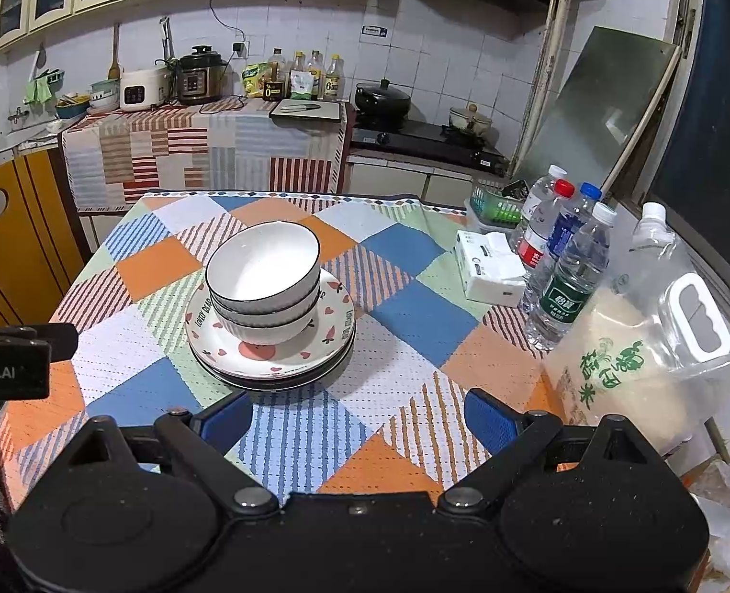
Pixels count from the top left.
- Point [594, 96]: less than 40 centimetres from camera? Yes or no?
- no
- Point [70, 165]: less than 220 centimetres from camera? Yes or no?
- yes
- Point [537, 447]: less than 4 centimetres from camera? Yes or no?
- no
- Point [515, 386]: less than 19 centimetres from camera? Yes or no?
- no
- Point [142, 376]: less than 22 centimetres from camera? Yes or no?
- no
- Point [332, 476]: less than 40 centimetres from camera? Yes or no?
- yes
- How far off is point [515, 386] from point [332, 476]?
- 25.6 centimetres
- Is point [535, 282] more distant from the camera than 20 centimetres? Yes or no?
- yes
